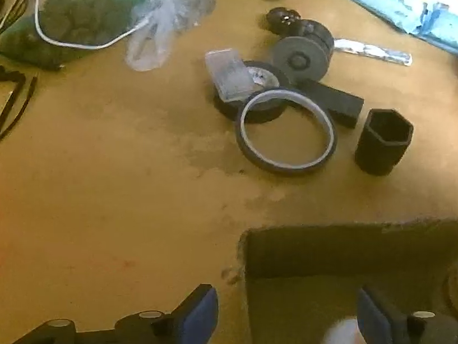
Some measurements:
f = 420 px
Edge to edge, the black hexagonal cup seen at [383, 141] spans 0.040 meters.
The black block seen at [337, 101] appears at a camera distance of 0.392 meters.
The 3D distance between the black hexagonal cup seen at [383, 141] and the cardboard box seen at [405, 252] comes to 0.094 meters.
Comparing the cardboard box seen at [405, 252] with the dark spool seen at [301, 53], the object at greater depth is the dark spool.
Comparing the black hexagonal cup seen at [383, 141] with the black tape roll seen at [263, 81], the object at greater depth is the black tape roll.
Judging from the image, the black hexagonal cup seen at [383, 141] is about 0.060 meters long.
